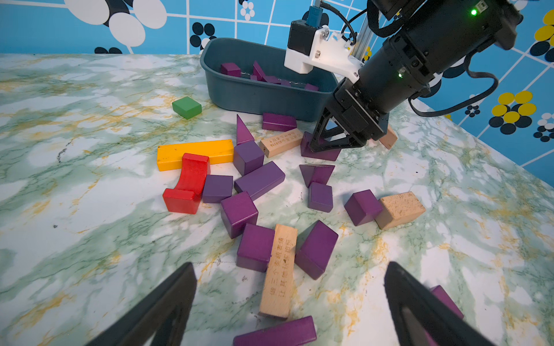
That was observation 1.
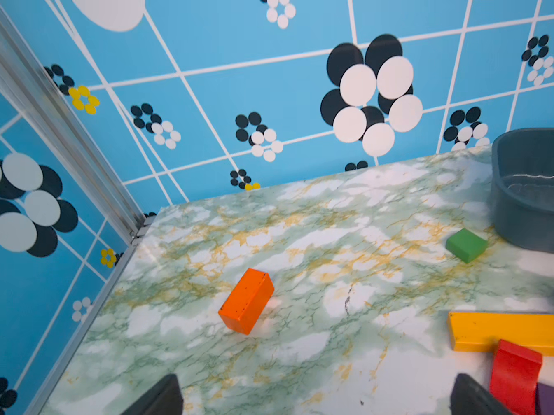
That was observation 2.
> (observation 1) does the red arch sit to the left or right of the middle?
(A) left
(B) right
(A) left
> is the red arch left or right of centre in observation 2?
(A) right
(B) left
(A) right
